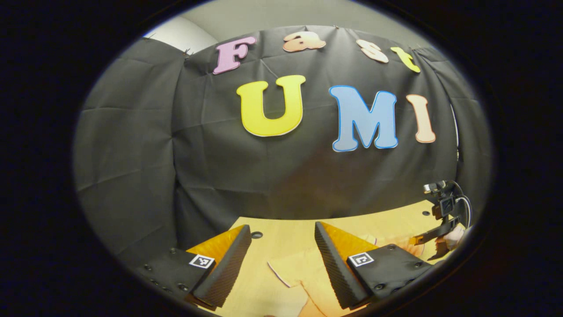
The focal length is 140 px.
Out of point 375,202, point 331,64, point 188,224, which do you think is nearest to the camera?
point 331,64

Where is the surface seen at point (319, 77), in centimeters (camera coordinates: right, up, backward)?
(17.6, 43.9, -52.0)

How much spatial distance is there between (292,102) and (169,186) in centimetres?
85.0

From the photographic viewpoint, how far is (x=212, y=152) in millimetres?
650

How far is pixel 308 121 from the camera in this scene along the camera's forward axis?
568 mm

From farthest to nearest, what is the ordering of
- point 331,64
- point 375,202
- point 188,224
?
point 188,224 → point 375,202 → point 331,64

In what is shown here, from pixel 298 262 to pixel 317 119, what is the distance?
634mm

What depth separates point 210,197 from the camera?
68.3cm

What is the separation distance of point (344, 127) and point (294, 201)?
0.45m

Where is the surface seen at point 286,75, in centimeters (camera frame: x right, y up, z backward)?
(2.2, 45.9, -54.2)

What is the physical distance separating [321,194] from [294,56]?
0.79m

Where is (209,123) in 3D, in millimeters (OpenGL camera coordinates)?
(-370, 222, -630)

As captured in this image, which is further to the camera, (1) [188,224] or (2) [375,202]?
(1) [188,224]

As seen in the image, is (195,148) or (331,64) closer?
(331,64)

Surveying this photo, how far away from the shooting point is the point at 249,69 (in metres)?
0.56

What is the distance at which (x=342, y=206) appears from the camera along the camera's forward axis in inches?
23.97

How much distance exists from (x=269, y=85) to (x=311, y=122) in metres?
0.28

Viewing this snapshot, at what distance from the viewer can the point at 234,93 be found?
23.45 inches

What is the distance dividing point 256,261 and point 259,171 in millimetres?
438

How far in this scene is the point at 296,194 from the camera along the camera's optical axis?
2.066 feet

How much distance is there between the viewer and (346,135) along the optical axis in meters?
0.55

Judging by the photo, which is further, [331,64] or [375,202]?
[375,202]

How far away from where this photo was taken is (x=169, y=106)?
605 mm
